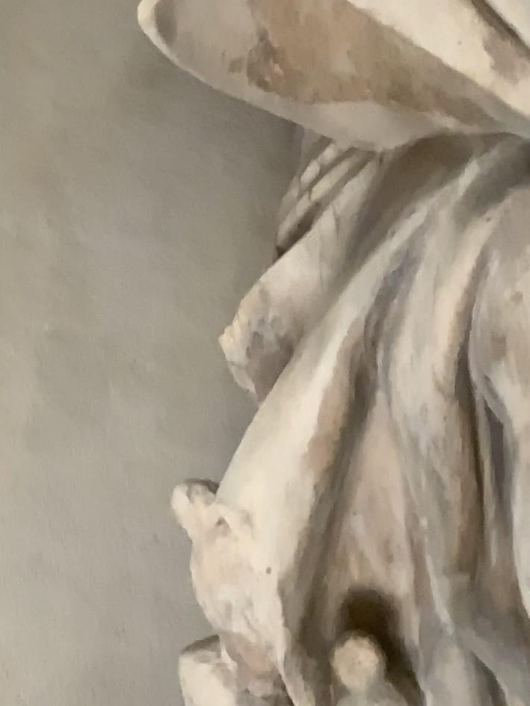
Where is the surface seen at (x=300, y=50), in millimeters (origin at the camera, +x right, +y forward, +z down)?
(41, 1415, -358)

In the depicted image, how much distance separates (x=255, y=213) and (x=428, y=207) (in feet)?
3.95

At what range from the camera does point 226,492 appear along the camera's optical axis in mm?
1376

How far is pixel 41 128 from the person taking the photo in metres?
2.30

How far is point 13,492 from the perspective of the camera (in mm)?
1990

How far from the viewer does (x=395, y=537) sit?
1.45 metres

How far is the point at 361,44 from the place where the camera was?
1.38 metres

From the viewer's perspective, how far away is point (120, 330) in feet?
7.33

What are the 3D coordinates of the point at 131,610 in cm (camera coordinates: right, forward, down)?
(-22, 204, 43)

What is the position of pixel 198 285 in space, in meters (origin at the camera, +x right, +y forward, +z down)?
(-0.13, 2.36, -0.13)

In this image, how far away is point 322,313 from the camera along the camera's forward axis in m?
1.51

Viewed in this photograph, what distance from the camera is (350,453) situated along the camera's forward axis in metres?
1.43

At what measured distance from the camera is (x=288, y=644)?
1363 mm
